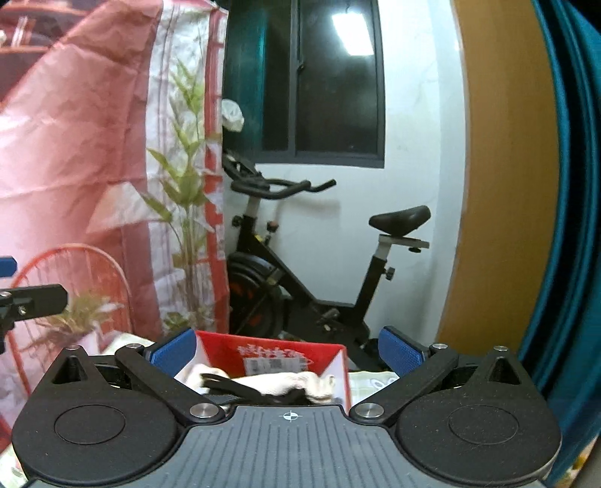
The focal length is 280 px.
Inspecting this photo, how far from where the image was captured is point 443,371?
7.0 cm

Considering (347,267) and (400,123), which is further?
(347,267)

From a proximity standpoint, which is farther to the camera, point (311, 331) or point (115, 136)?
point (311, 331)

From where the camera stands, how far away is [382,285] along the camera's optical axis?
4.455 feet

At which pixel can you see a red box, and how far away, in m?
(278, 355), 0.541 m

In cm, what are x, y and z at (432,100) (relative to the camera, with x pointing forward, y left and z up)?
(100.9, -66.6, 74.7)

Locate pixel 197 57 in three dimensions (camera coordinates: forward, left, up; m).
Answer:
(0.777, 0.331, 0.745)

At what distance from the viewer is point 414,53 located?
3.140 ft

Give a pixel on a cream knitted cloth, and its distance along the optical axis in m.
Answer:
(286,383), 0.441 m

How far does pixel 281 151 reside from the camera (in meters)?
1.504

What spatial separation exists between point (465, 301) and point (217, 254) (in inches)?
36.17

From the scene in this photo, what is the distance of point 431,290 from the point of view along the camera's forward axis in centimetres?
111.2

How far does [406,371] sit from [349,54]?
162.6cm

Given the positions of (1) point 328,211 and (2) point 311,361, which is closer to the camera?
(2) point 311,361

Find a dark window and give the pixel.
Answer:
(331, 79)

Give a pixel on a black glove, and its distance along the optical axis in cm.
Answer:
[225,383], 42.3 cm

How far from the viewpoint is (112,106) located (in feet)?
1.800

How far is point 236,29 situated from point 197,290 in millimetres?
1716

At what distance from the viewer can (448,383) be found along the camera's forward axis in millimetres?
75

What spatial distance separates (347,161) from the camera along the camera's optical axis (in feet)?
4.319

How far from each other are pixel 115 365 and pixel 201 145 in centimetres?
99.5
